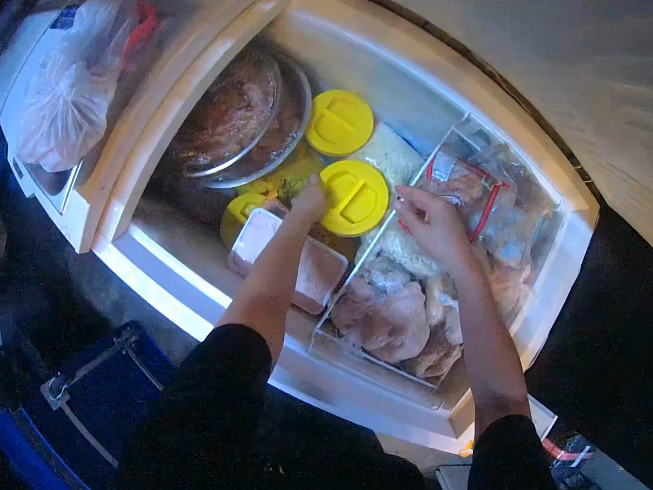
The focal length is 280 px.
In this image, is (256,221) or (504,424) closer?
(504,424)

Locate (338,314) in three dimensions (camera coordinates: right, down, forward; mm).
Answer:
(21, 123, 476)

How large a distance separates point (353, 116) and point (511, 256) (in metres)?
0.463

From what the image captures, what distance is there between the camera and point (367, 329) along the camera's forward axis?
0.462m

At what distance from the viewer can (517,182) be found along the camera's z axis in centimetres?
40.8

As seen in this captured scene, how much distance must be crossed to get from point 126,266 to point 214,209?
32.3 cm

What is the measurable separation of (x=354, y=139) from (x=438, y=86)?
0.841ft

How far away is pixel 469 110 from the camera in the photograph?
1.342 feet

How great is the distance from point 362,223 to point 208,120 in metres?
0.415

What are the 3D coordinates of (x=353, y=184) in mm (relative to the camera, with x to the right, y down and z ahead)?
(56, -130, 577)

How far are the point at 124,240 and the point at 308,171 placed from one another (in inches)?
18.92

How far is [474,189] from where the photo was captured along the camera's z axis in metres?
0.419

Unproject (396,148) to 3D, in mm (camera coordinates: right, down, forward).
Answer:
(162, -230, 611)

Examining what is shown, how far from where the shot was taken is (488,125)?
0.403 metres

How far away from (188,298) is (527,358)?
63.4 cm

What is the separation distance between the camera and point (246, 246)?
543 mm

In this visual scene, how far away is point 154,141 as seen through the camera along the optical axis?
36.0 centimetres

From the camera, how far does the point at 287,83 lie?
57.6cm

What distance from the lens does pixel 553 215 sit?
441mm
